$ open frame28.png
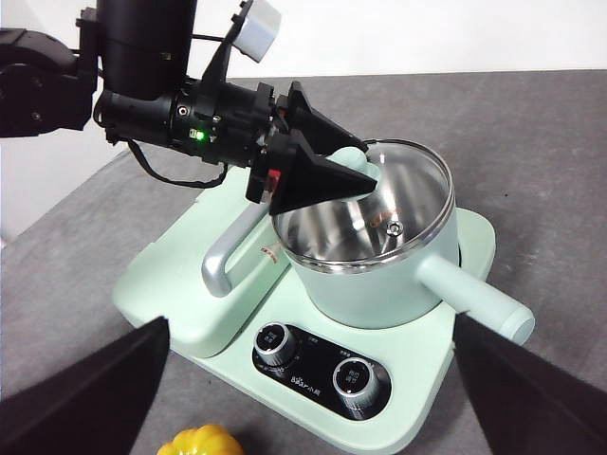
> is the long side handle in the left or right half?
Right.
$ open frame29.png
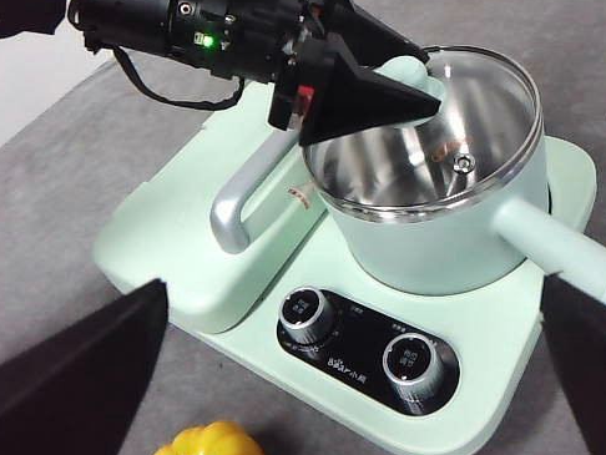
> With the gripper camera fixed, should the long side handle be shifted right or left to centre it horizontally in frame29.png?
Left.
